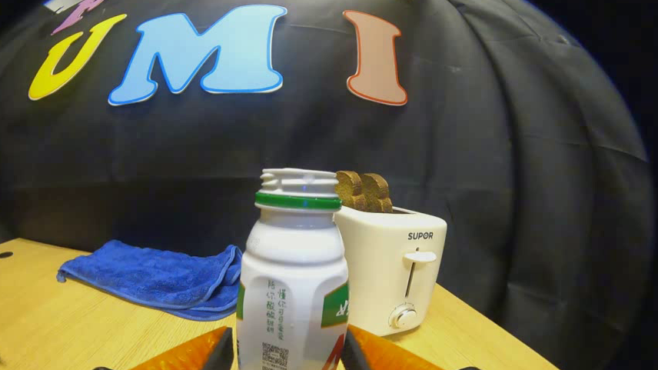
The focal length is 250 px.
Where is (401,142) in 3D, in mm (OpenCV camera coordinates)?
(160, -108, 514)

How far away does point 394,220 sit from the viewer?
23.3 cm

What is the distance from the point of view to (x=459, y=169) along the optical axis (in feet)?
1.712

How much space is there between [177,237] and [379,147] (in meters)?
0.456

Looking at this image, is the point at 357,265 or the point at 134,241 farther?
the point at 134,241

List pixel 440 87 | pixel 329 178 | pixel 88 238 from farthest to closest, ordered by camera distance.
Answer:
pixel 440 87 → pixel 88 238 → pixel 329 178

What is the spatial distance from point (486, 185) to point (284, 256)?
58.6cm

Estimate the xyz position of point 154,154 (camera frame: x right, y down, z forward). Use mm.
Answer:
(-313, -80, 365)

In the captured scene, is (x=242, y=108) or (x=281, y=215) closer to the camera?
(x=281, y=215)

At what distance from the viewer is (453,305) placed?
330 mm

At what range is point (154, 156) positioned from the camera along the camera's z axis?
1.197 ft

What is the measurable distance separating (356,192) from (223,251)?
289 mm

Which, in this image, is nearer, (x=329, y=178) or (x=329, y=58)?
(x=329, y=178)

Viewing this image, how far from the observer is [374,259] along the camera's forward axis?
8.81 inches

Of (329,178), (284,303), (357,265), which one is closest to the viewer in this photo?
(284,303)

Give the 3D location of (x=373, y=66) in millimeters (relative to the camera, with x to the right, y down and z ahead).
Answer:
(115, -311, 497)

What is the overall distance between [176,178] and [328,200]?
0.395 meters

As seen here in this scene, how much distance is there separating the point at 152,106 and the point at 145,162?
0.417 ft

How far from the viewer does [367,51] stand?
0.493 m

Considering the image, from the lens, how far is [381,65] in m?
0.503

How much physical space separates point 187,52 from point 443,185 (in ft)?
2.086

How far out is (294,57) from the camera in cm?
43.7

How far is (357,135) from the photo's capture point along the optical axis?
48.3cm
